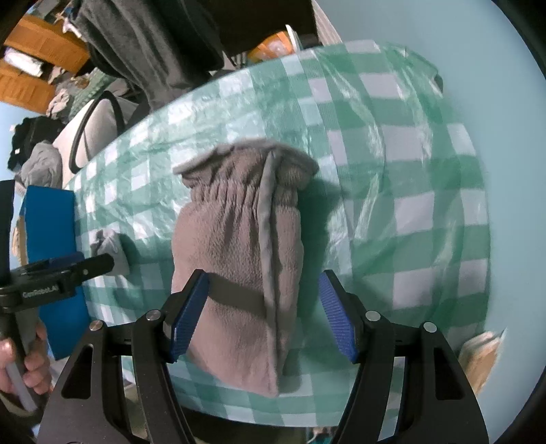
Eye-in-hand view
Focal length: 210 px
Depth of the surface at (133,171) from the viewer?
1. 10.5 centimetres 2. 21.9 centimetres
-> 2
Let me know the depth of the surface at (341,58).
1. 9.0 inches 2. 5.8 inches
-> 2
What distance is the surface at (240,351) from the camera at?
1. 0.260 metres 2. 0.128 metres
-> 2
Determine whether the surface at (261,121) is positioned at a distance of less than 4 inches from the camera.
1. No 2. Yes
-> 1
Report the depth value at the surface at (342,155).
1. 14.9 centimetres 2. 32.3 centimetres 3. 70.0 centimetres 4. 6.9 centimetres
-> 1
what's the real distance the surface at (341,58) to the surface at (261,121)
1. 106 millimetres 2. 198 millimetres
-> 1
